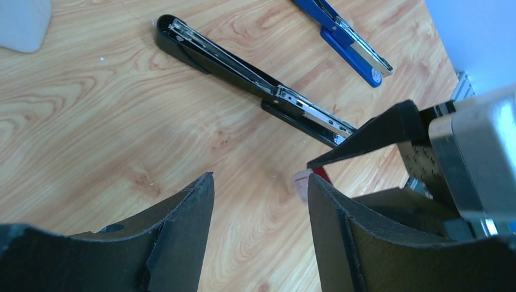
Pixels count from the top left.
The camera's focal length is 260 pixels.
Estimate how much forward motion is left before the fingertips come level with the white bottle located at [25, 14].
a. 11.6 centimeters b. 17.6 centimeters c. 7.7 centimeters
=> a
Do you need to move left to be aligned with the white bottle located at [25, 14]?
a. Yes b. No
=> a
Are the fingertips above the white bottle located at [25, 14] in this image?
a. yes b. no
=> b
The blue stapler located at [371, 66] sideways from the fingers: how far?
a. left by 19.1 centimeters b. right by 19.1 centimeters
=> b
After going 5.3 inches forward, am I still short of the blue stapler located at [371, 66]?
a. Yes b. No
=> a
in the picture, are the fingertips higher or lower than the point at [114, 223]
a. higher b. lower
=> a
